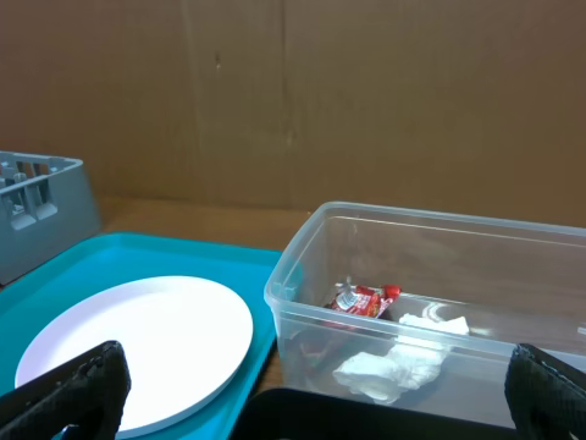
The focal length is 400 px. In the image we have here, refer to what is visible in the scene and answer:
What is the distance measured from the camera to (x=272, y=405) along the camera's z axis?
0.263 m

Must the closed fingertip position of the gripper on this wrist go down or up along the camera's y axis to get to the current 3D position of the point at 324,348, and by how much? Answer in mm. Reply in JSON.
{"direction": "down", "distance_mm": 54}

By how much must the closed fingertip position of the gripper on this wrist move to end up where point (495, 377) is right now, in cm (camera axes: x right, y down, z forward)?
(11.6, 6.0, 13.5)

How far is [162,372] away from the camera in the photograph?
329 millimetres

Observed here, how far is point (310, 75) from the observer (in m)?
0.554

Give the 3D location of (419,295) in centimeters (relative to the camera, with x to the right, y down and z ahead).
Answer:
(13.6, 8.1, 41.8)

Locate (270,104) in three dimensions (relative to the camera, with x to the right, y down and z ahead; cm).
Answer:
(-3.2, -17.0, 58.5)

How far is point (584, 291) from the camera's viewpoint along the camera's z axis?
14.10 inches

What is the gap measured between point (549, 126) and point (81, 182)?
2.078 ft

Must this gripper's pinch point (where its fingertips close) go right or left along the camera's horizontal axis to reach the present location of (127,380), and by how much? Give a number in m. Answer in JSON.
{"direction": "left", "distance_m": 0.046}

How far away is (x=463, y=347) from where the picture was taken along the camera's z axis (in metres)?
0.227

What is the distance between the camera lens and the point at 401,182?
587 millimetres

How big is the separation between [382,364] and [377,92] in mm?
394

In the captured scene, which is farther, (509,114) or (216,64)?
(216,64)

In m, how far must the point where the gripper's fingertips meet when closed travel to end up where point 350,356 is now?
0.187

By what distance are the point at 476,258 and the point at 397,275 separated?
3.22 inches

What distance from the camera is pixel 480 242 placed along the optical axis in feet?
1.239

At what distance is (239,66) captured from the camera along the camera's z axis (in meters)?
0.572

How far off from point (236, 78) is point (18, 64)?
14.66 inches

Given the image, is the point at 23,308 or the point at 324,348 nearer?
the point at 324,348

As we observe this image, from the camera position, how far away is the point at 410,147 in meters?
0.561

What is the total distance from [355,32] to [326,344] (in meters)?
0.417

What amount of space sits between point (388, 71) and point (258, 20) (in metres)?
0.191

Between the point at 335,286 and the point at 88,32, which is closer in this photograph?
the point at 335,286

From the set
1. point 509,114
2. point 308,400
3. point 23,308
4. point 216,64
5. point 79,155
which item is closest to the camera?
point 308,400

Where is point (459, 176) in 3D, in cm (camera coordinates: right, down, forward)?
(24.3, -6.3, 56.2)

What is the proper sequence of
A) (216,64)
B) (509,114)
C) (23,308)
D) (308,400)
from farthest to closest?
1. (216,64)
2. (509,114)
3. (23,308)
4. (308,400)
